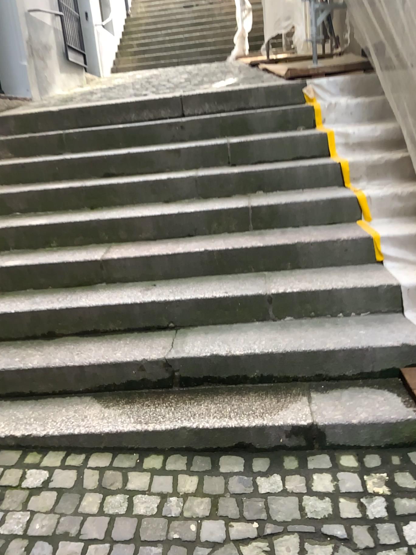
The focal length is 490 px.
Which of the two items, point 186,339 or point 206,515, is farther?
point 186,339

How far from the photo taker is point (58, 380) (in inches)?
91.4

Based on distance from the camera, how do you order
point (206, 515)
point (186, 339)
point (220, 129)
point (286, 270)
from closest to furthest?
point (206, 515) → point (186, 339) → point (286, 270) → point (220, 129)

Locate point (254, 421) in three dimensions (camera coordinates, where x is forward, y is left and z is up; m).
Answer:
(2.02, -0.19, -0.59)

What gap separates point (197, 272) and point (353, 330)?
34.7 inches

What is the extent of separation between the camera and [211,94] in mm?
3722

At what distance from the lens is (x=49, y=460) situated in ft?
6.52

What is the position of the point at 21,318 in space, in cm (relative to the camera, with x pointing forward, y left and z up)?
(261, 99, -22)

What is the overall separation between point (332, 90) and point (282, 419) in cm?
263

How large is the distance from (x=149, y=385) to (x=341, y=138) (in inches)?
85.2

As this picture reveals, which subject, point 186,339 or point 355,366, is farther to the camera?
point 186,339

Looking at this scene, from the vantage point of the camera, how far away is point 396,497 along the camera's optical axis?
174 centimetres

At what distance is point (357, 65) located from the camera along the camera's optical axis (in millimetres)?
3661

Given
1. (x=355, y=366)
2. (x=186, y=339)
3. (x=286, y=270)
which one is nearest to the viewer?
(x=355, y=366)

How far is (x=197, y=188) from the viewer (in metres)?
3.20

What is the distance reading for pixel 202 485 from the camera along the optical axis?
184 cm

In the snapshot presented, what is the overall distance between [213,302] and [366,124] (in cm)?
182

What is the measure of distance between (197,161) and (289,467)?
7.25 ft

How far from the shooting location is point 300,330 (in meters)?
2.36

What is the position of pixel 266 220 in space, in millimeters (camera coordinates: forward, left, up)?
(2906, -345, 339)

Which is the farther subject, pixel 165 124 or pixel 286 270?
pixel 165 124

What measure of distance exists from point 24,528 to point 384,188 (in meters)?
2.53

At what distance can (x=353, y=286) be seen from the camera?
241 cm
